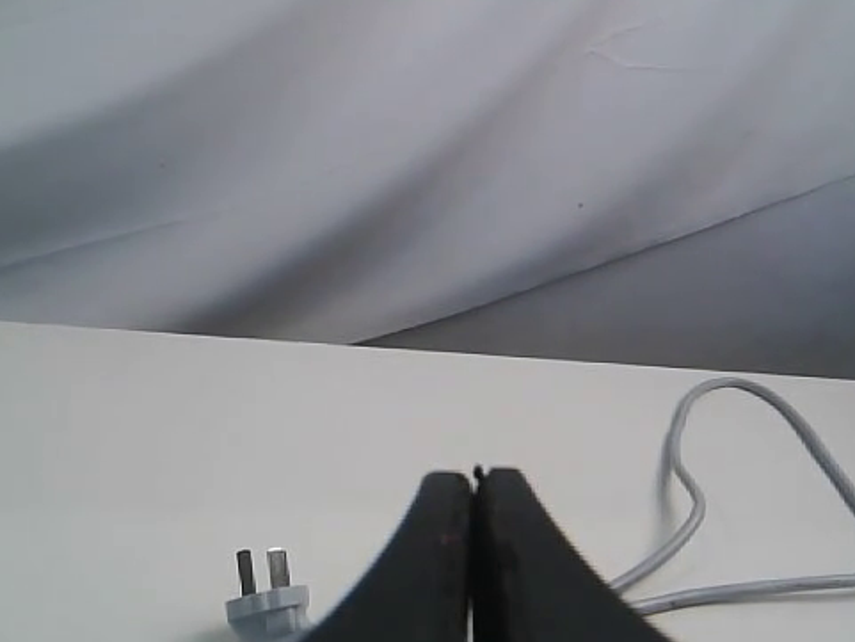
Prompt: how much to move the arm left or right and up or down so it lines up with the plug @ (265, 601)
Response: 9 cm to the left, 17 cm down

Prompt: How much more forward travel do the fingers need to be level with the plug @ (265, 601)?
Response: 22 cm

